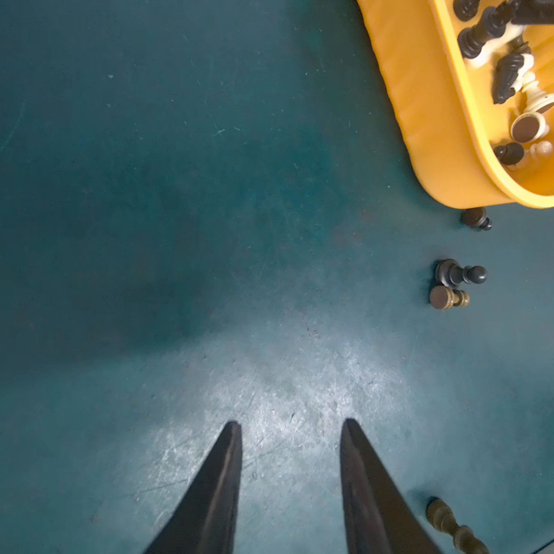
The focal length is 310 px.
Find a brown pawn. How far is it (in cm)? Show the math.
Position in the image: (446, 298)
Edge pixels: (429, 297), (469, 297)
Size in the image = 469 - 429 = 40 px
Real size ≈ 2.8 cm
Distance from the camera = focal length · real size / size in the image = 310 · 2.8 / 40 = 21.7 cm
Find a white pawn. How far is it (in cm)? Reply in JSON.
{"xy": [538, 153], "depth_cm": 22.9}
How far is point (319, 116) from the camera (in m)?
0.20
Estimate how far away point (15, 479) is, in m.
0.14
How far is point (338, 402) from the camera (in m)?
0.19
